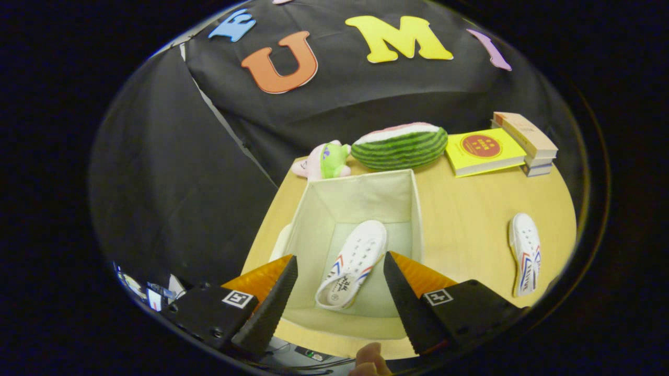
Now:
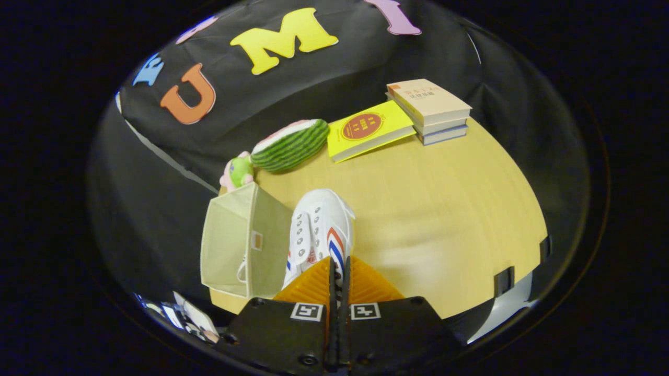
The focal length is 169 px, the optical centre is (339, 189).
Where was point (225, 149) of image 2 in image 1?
[302, 133]
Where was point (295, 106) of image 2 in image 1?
[403, 107]
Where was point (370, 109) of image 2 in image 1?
[483, 132]
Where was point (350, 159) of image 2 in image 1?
[473, 175]
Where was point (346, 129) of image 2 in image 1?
[466, 145]
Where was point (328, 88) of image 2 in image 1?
[441, 99]
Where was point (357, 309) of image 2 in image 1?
on the gripper
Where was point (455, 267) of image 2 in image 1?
out of view
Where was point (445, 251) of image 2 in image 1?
out of view
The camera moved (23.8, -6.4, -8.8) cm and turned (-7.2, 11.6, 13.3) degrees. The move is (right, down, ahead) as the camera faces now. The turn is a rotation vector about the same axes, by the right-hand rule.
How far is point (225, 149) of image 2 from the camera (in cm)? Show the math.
Match in image 1: (302, 133)
Lens distortion: too large to triangulate
Depth by eye: about 70.4 cm
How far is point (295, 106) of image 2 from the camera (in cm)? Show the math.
Match in image 1: (403, 107)
Lens distortion: too large to triangulate
Depth by eye: about 60.7 cm
